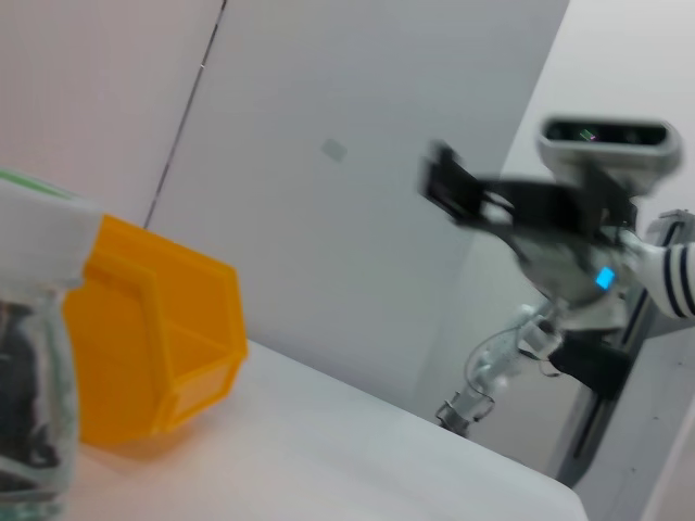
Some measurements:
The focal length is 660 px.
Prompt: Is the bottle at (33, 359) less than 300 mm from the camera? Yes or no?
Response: yes

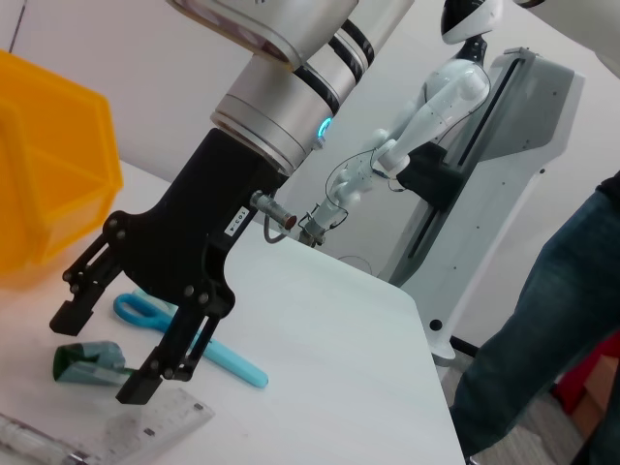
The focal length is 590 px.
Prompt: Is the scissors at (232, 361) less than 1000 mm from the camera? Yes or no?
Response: yes

